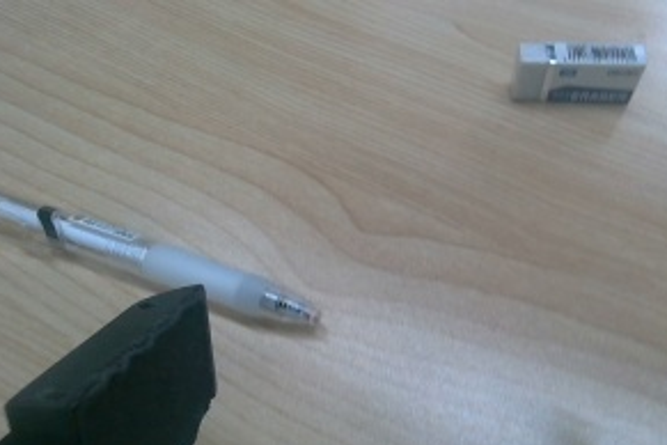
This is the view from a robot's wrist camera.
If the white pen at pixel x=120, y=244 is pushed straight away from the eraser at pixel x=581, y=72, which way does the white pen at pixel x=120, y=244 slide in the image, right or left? Left.
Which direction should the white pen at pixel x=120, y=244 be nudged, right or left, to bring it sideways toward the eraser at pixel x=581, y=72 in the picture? Right.
